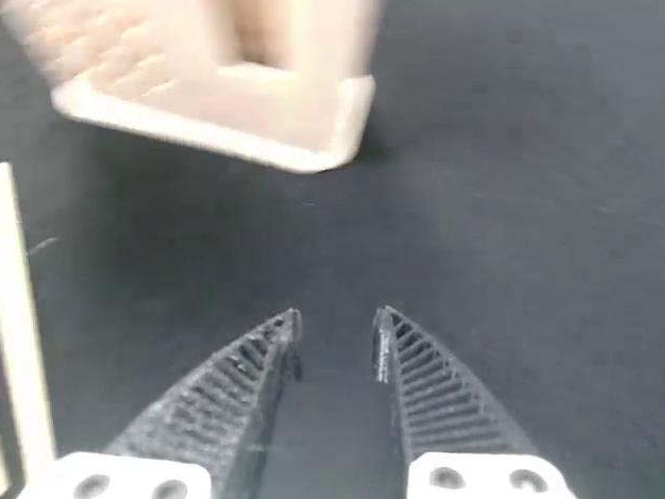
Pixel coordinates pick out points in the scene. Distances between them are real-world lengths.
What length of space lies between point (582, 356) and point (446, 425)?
145mm

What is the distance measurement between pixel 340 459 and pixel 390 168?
130mm

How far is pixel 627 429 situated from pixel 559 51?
7.56 inches

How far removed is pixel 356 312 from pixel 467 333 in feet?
0.16

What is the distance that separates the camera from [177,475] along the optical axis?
0.07 metres

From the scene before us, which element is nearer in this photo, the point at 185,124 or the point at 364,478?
the point at 364,478

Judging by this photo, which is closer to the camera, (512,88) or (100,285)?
(100,285)

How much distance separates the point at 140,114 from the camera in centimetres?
22.8

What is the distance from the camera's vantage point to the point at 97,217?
0.691 feet

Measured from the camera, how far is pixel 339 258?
21.3 cm

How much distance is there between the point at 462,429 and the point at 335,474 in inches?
4.38

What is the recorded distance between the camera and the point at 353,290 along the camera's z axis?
0.685 ft

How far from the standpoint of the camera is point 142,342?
0.643ft

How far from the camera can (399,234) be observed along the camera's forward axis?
0.720 ft

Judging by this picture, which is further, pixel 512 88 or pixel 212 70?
pixel 512 88

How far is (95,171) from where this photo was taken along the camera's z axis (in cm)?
21.7

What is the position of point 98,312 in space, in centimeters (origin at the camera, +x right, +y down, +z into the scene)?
(-9.6, 2.6, 19.8)

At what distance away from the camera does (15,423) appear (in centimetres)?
18.1

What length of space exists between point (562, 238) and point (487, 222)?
0.04 metres

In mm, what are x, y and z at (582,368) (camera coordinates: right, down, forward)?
(105, 50, 205)

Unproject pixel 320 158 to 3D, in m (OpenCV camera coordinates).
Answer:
(-0.006, -0.043, 0.228)
